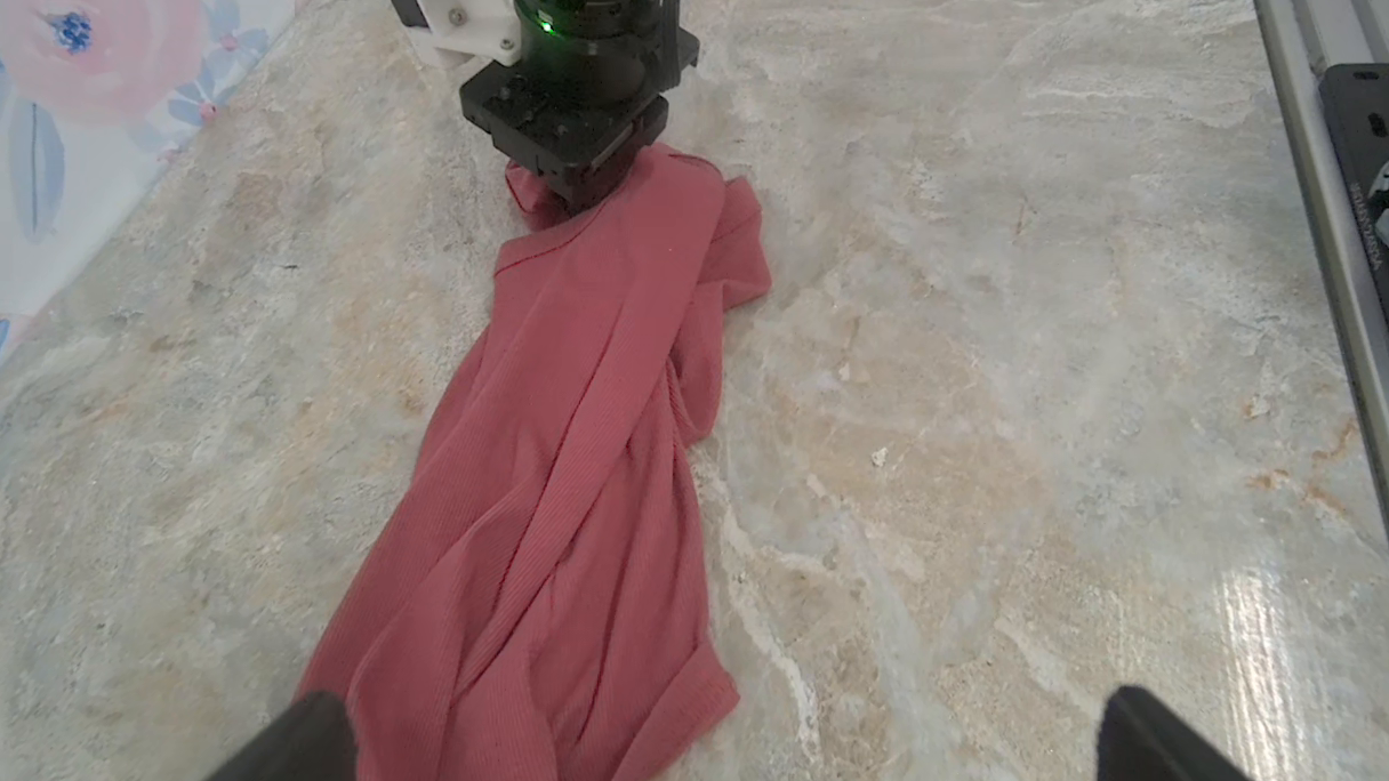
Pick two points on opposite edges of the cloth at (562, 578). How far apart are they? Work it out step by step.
Physical size ~ 13.5 cm
Opposite edges: (397, 510), (709, 639)
Size in the image = sqrt((709 - 397)**2 + (639 - 510)**2) = 338 px
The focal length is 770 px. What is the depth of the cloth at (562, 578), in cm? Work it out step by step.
Distance = focal length * physical size / size in the image = 770 * 13.5 / 338 = 30.8 cm
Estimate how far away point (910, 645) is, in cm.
28.7
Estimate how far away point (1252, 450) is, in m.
0.306
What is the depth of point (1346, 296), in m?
0.338
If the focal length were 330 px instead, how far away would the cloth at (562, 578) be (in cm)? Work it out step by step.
Distance = focal length * physical size / size in the image = 330 * 13.5 / 338 = 13.2 cm
